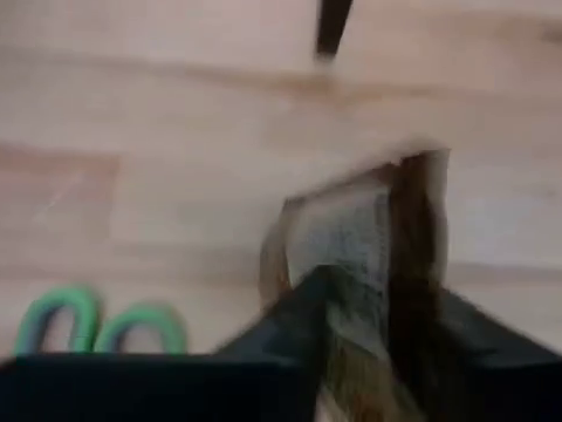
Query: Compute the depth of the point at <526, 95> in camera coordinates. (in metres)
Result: 0.184 m
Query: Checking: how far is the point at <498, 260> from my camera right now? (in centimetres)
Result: 18.3 cm
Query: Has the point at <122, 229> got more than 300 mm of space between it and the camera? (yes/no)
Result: no
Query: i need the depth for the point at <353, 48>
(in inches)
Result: 7.5 in
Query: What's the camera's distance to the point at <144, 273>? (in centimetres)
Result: 19.3 cm
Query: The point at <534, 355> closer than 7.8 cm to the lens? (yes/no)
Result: yes
